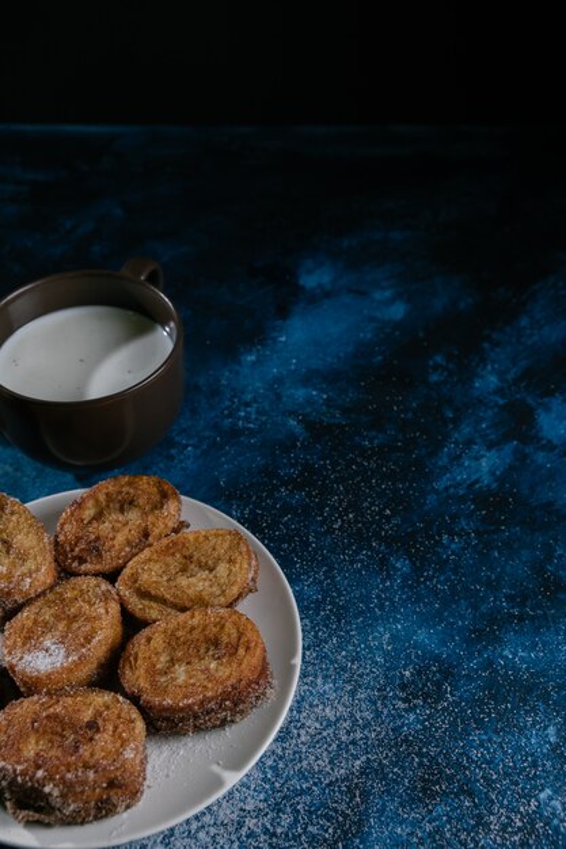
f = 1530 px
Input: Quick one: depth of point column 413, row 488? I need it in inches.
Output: 35.2 inches
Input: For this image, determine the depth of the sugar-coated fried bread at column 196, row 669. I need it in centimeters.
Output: 75.3 centimeters
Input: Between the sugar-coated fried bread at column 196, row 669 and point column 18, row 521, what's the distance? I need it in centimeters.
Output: 12.6 centimeters
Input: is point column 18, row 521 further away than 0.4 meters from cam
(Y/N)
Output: Y
